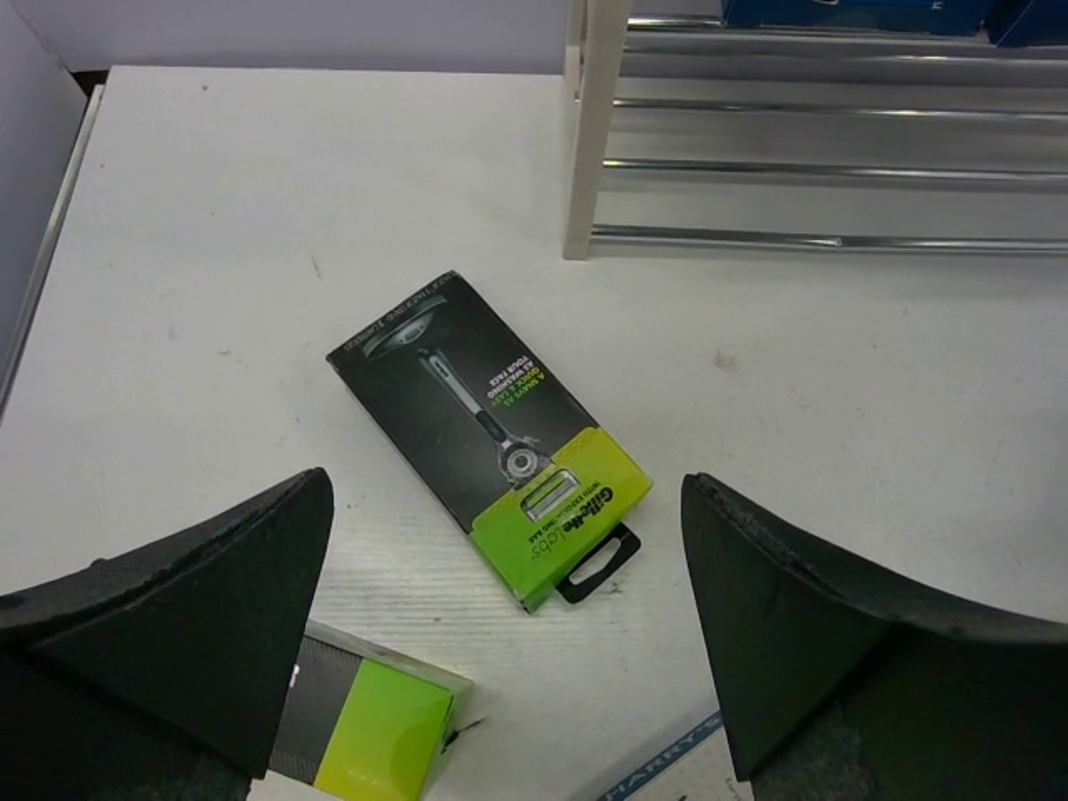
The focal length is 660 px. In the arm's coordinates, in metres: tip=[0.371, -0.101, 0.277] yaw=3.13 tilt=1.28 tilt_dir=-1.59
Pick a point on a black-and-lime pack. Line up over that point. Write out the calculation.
Black-and-lime pack: at (509, 451)
Going straight down, the gripper lands at: (512, 596)
Gap right in the picture ≈ -0.003 m
Gap up in the picture ≈ 0.078 m
Picture right, in the arm's axes = (cos(yaw), sin(yaw)) = (cos(3.13), sin(3.13)) = (-1.000, 0.012)
Picture up, in the arm's axes = (-sin(yaw), cos(yaw)) = (-0.012, -1.000)
Move = gap right × picture right + gap up × picture up = -0.003 × (-1.000, 0.012) + 0.078 × (-0.012, -1.000) = (0.002, -0.078) m
Target = tip + move = (0.371, -0.101) + (0.002, -0.078) = (0.373, -0.179) m
Length of the move = √(0.002² + (-0.078)²) = 0.078 m
Lined up to begin with (within 0.02 m)? 0.078 ≥ 0.02, so no
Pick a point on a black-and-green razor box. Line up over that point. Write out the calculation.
Black-and-green razor box: at (372, 713)
Going straight down, the gripper lands at: (512, 596)
Gap right in the picture ≈ -0.058 m
Gap up in the picture ≈ -0.056 m
Picture right, in the arm's axes = (cos(yaw), sin(yaw)) = (cos(3.13), sin(3.13)) = (-1.000, 0.012)
Picture up, in the arm's axes = (-sin(yaw), cos(yaw)) = (-0.012, -1.000)
Move = gap right × picture right + gap up × picture up = -0.058 × (-1.000, 0.012) + (-0.056) × (-0.012, -1.000) = (0.059, 0.055) m
Target = tip + move = (0.371, -0.101) + (0.059, 0.055) = (0.430, -0.046) m
Length of the move = √(0.059² + 0.055²) = 0.081 m
Lined up to begin with (within 0.02 m)? 0.081 ≥ 0.02, so no
